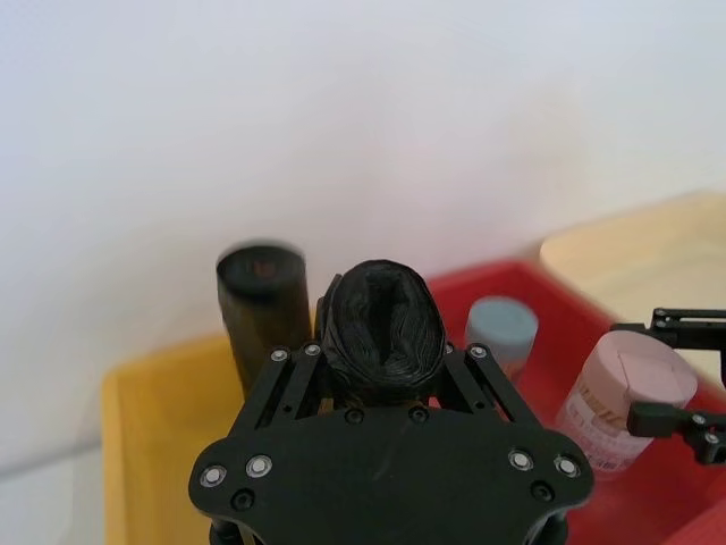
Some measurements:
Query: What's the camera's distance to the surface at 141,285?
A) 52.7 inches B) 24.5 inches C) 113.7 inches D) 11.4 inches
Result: D
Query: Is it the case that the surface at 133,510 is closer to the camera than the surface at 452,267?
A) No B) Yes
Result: B
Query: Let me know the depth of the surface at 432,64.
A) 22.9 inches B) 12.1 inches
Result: B
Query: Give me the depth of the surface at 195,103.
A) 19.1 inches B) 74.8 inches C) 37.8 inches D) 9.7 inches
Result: D
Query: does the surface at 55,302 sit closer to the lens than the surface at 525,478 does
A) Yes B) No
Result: B
